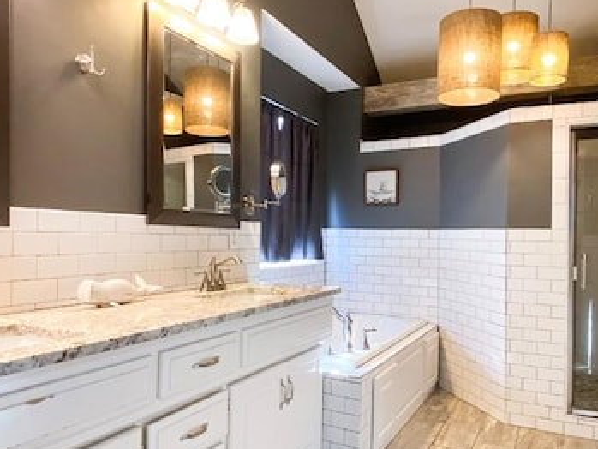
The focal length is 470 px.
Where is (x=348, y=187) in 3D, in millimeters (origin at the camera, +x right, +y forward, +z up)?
(463, 4253, 311)

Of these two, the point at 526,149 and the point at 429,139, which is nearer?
the point at 526,149

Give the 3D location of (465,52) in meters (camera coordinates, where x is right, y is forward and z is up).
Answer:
(0.76, 2.15, 0.76)

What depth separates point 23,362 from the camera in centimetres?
98

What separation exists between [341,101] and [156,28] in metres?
2.41

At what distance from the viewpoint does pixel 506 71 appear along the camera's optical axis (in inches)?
94.4

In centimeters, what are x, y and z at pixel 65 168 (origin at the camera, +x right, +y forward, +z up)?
(-81, 176, 18)

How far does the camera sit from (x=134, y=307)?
1.70 m

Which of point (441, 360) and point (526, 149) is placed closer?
point (526, 149)

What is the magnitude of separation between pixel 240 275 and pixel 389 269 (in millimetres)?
1802

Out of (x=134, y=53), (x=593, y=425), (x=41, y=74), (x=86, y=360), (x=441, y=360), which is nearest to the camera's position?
(x=86, y=360)

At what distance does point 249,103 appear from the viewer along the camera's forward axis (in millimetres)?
2716

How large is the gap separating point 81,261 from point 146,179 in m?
0.46

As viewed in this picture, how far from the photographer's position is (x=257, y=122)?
280cm

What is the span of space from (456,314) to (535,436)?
3.41ft

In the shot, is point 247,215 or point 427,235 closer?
point 247,215

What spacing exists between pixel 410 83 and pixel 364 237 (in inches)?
52.9

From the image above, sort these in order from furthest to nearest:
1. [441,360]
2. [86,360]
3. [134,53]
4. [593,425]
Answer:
[441,360] > [593,425] > [134,53] > [86,360]

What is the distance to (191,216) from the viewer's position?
228cm

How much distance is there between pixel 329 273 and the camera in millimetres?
4259

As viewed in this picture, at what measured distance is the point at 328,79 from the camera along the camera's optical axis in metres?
3.99

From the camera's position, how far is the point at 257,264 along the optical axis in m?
2.73

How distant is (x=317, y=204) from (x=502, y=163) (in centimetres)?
164
